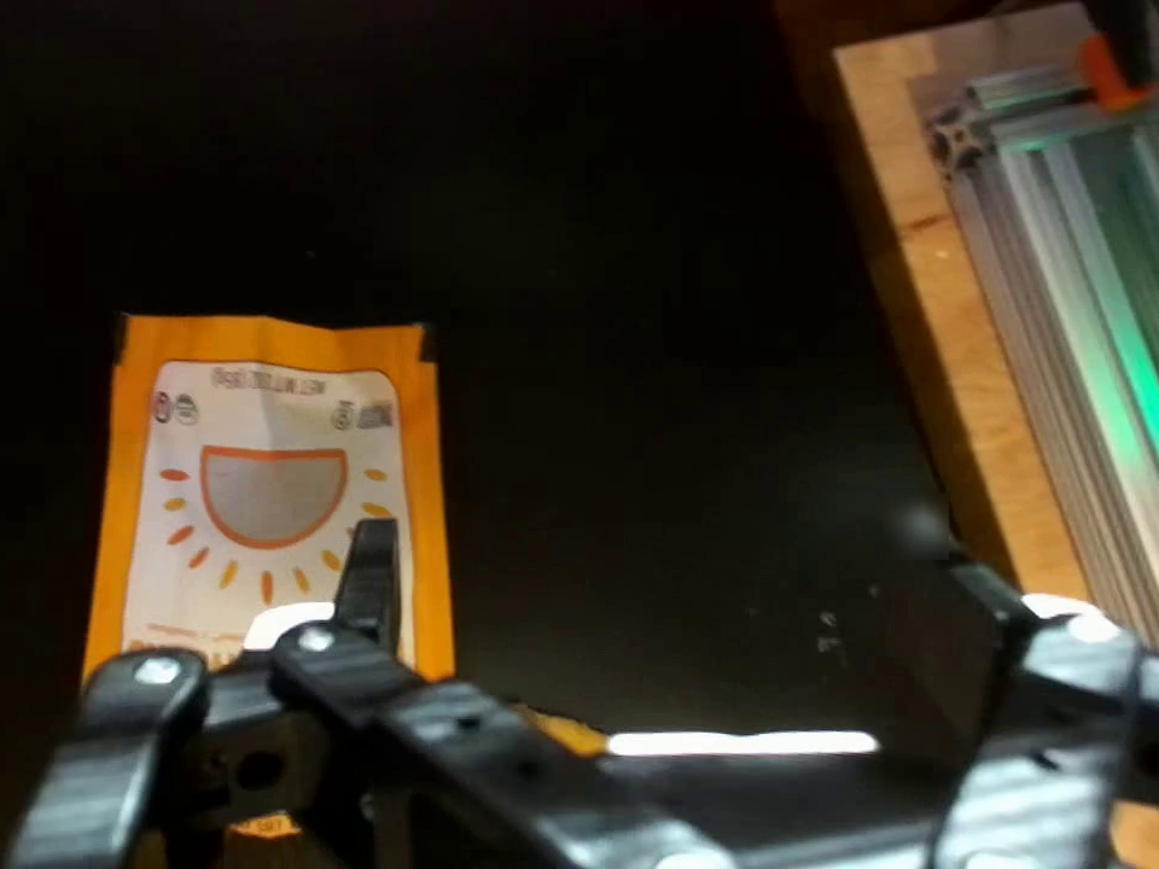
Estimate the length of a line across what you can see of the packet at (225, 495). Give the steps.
Real span ≈ 13.7 cm
Endpoints: (105, 494), (441, 498)
Span in pixels = √((441 − 105)² + (498 − 494)²) = 336 px
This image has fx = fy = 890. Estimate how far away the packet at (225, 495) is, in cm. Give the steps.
Distance from the camera = focal length × real span ÷ span in pixels = 890 × 13.7 ÷ 336 = 36.3 cm
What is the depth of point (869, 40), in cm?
47.6
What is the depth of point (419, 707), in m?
0.093
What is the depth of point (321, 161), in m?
0.397
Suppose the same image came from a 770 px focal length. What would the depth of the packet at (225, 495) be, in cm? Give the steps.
Distance from the camera = focal length × real span ÷ span in pixels = 770 × 13.7 ÷ 336 = 31.4 cm
